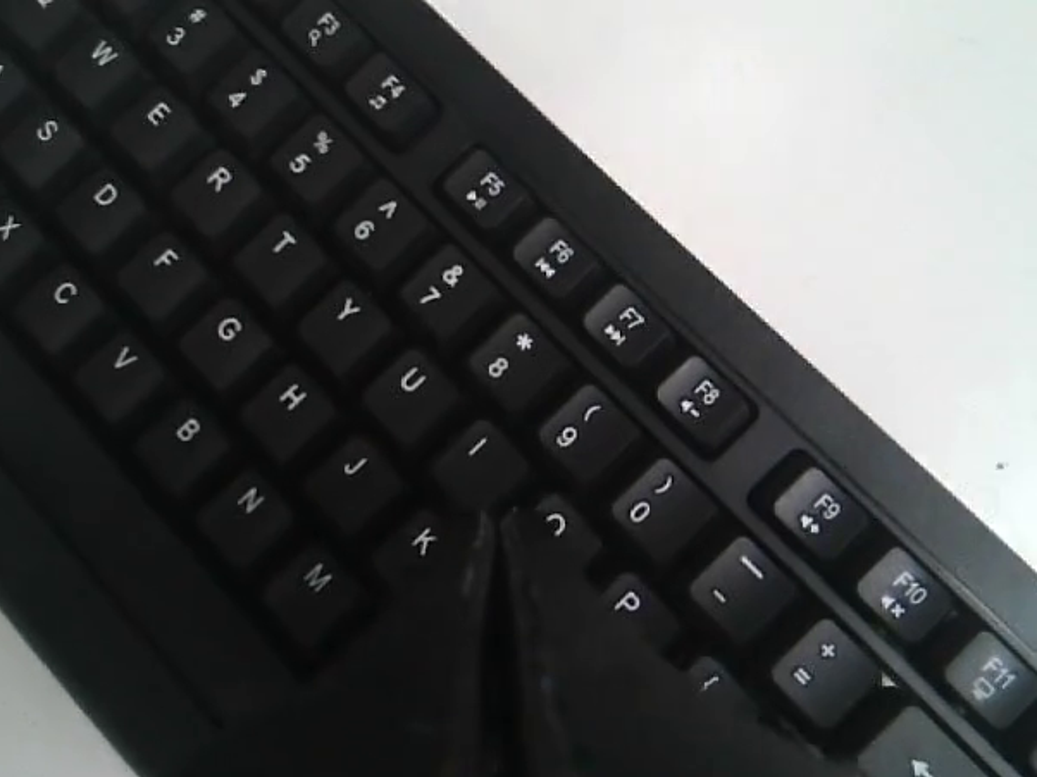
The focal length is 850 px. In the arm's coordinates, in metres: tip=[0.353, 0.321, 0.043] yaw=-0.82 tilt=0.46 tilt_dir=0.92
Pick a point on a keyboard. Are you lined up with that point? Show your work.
Keyboard: pixel (288, 297)
Spot straight below the gripper: (504, 583)
Gap right in the picture ≈ -0.043 m
Gap up in the picture ≈ 0.052 m
Picture right, in the arm's axes = (cos(yaw), sin(yaw)) = (cos(-0.82), sin(-0.82)) = (0.682, -0.731)
Picture up, in the arm's axes = (-sin(yaw), cos(yaw)) = (0.731, 0.682)
Move = gap right * picture right + gap up * picture up = -0.043 * (0.682, -0.731) + 0.052 * (0.731, 0.682) = (0.009, 0.067) m
New position = tip + move = (0.353, 0.321) + (0.009, 0.067) = (0.362, 0.388) m
Length of the move = sqrt(0.009^2 + 0.067^2) = 0.068 m
Lined up (within 0.02 m)? 0.068 >= 0.02, so no
